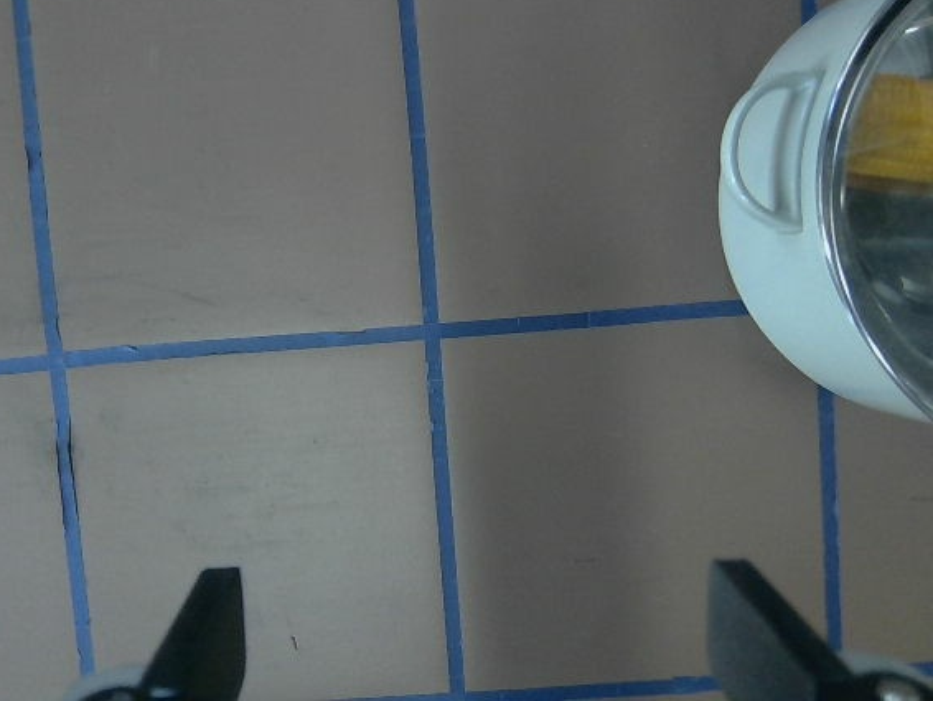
For the next grasp on the pot at column 778, row 241, shift left or shift right?

Right

How far should I advance the hand so its fingertips are level with the pot at column 778, row 241?

21.3 cm

Using the camera on my hand, how far up or down is the pot at column 778, row 241 from where I point?

6.7 cm up

